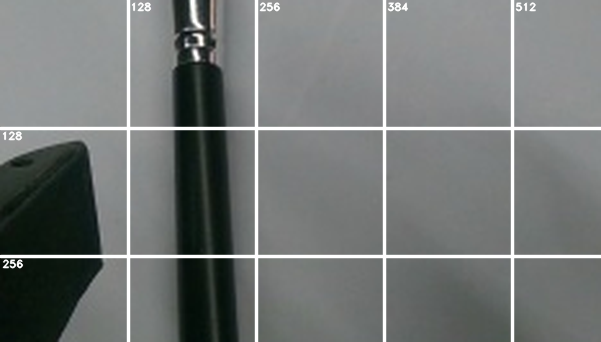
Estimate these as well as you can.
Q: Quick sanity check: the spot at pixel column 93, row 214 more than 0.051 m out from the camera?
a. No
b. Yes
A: b. Yes
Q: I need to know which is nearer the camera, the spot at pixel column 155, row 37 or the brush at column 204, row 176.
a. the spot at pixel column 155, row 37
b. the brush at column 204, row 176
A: b. the brush at column 204, row 176
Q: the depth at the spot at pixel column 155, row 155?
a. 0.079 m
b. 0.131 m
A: b. 0.131 m
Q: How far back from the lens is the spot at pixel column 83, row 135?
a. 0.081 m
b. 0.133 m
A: b. 0.133 m
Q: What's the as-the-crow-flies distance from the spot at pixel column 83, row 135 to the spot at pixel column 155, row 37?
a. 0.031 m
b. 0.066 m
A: a. 0.031 m
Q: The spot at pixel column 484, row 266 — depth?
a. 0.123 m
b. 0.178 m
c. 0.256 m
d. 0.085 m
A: a. 0.123 m
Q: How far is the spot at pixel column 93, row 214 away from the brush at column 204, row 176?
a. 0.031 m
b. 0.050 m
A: a. 0.031 m
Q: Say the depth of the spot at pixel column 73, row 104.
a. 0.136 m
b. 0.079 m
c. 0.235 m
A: a. 0.136 m
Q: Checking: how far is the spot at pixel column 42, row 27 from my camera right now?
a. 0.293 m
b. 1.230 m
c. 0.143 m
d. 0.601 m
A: c. 0.143 m
